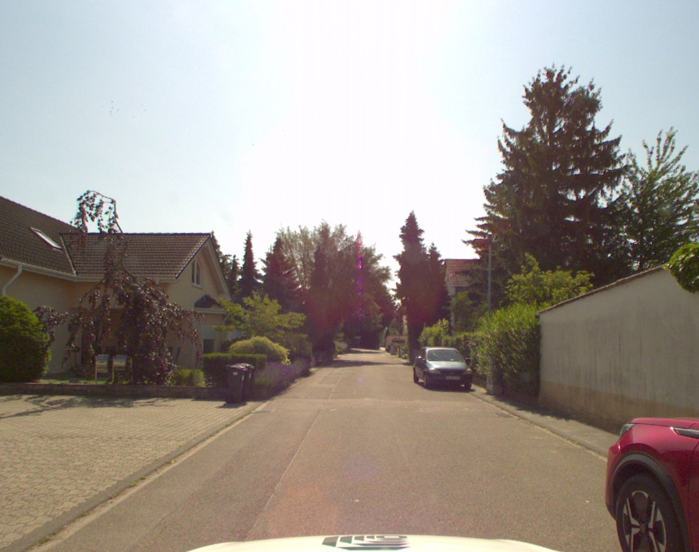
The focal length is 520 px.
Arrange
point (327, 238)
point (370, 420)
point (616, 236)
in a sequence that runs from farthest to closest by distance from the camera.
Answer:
point (327, 238) → point (616, 236) → point (370, 420)

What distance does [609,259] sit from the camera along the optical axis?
93.5 ft

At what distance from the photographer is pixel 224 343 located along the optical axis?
25866 mm

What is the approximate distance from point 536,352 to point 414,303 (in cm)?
3067

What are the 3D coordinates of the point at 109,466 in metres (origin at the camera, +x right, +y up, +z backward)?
(-2.92, -2.28, -6.12)

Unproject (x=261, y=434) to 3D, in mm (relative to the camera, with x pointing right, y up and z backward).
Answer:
(-1467, -2618, -8472)

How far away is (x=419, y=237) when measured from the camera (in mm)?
46364

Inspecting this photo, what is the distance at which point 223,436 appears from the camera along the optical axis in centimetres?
833

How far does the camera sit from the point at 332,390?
16098mm

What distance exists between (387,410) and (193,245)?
15722 millimetres

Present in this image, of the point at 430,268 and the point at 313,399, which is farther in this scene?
the point at 430,268

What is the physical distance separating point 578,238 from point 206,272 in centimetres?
2042

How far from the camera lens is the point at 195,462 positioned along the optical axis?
6538 millimetres

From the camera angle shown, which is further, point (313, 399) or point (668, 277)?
point (313, 399)

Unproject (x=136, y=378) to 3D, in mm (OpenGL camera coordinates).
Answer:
(-6167, -2939, -14844)

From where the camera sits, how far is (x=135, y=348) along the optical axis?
14.7 m

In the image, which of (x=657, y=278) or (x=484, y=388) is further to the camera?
(x=484, y=388)

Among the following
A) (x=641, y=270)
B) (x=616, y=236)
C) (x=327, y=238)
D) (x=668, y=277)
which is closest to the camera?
(x=668, y=277)

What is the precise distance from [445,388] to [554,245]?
625 inches

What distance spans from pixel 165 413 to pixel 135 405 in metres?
1.84

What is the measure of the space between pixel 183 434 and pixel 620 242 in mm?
31020

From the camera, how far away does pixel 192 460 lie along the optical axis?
262 inches

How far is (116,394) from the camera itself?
1390 centimetres
